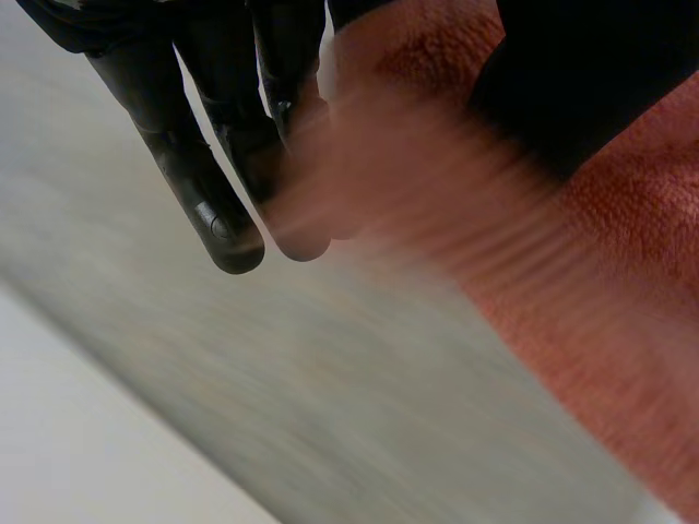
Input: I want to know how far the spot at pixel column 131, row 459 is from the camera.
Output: 0.46 m
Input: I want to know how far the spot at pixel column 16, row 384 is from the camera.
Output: 0.48 m
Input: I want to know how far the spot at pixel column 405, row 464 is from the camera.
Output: 0.45 m
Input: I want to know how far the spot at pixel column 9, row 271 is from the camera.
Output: 0.50 m
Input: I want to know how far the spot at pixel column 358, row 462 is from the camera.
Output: 0.45 m
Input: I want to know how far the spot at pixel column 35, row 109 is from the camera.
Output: 0.53 m
